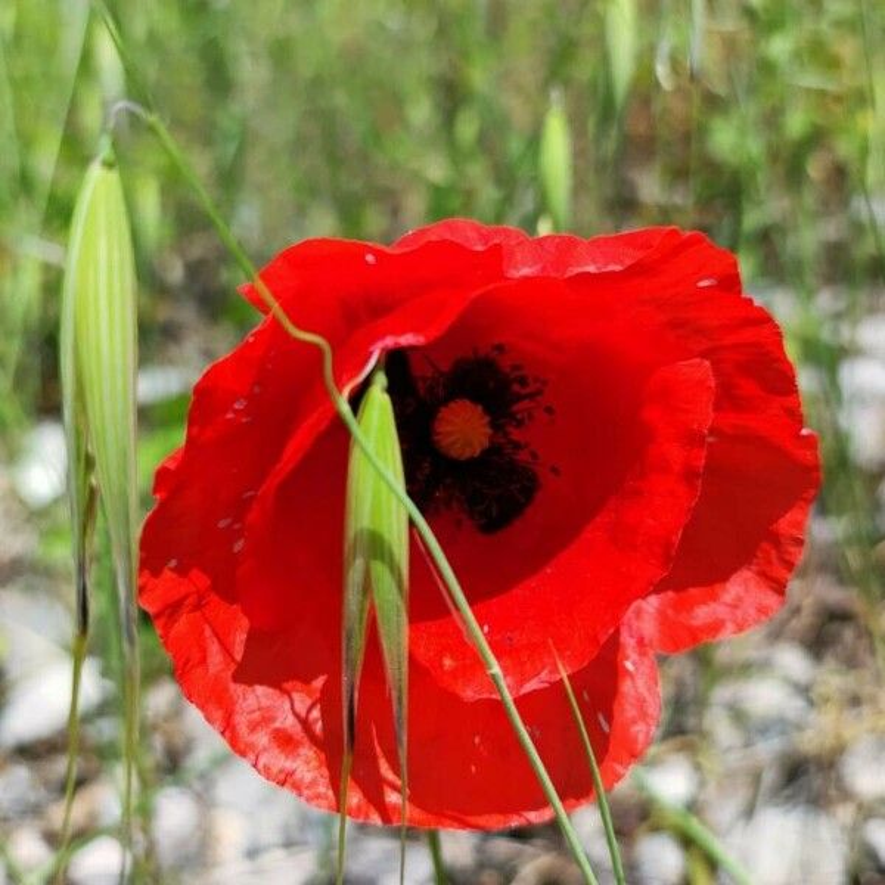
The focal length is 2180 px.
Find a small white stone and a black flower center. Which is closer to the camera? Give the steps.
Small white stone: at (177, 828), depth ≈ 30.9 cm
Black flower center: at (468, 434), depth ≈ 21.8 cm
Compare the depths: 21.8 < 30.9
Closer: black flower center
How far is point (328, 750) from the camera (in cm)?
19.1
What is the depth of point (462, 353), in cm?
22.7
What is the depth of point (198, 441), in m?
0.185
